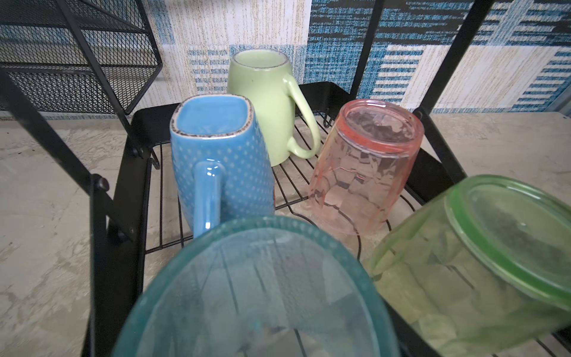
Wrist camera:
If I wanted my jaws lined up with the blue mug, how far would I slide sideways? From here, 1.2in to the left.
In the wrist camera image, what side-to-side and up-down translation aligns the tool tip with the faceted pink tumbler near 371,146? Move 2.6in to the right and 1.6in up.
Does the cup near 260,78 sit on the left-hand side of the gripper in this picture? Yep.
How much farther forward along the approach axis is the blue mug than the fingertips? Close to 1.4in.
Estimate how much forward motion is left before the fingertips draw even with the faceted pink tumbler. Still 2.6in.
How far away from the viewer does the cup near 260,78 sit? The cup near 260,78 sits about 7.0in away.
